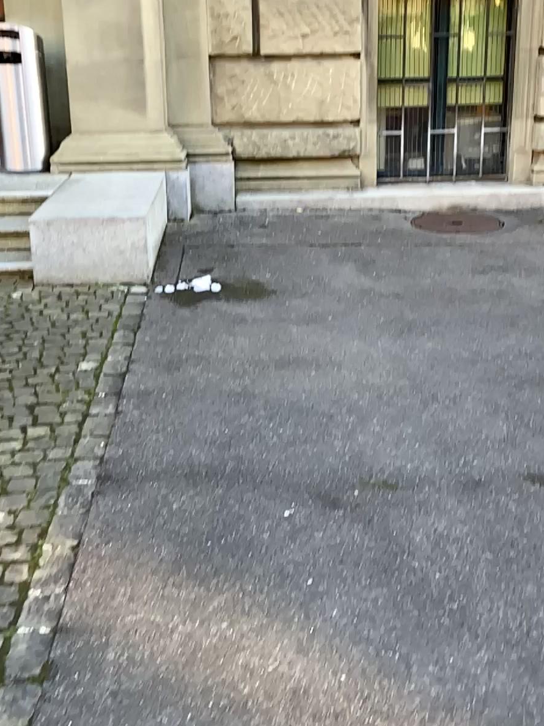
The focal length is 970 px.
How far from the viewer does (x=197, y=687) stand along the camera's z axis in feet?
8.07

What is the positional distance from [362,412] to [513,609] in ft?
4.26

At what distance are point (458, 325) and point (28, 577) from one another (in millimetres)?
2568

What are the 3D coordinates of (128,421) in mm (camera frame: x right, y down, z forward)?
(-562, 227, 3857)

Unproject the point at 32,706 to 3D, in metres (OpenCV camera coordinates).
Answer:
(-0.57, 0.82, 2.43)

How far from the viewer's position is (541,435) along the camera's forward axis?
3.71m

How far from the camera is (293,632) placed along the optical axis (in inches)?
104

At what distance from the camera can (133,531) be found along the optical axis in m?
3.13

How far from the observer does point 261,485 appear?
339 cm

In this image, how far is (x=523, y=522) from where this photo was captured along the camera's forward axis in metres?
3.15

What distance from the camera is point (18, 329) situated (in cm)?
474

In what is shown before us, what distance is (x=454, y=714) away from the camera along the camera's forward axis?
2.37 m

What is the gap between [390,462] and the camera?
139 inches

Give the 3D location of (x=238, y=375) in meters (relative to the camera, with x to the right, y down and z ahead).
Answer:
(-0.14, 0.05, 4.25)
